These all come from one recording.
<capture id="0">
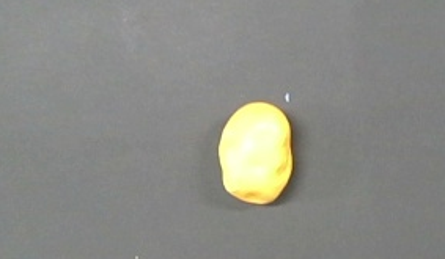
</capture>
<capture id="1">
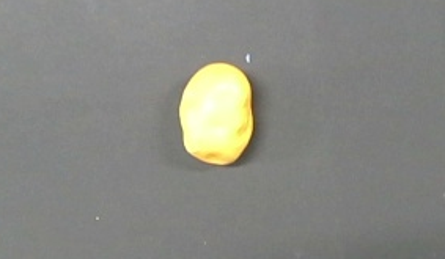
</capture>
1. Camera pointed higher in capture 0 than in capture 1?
Yes
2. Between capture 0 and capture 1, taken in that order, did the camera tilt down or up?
Down
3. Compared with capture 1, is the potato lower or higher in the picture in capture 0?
Lower
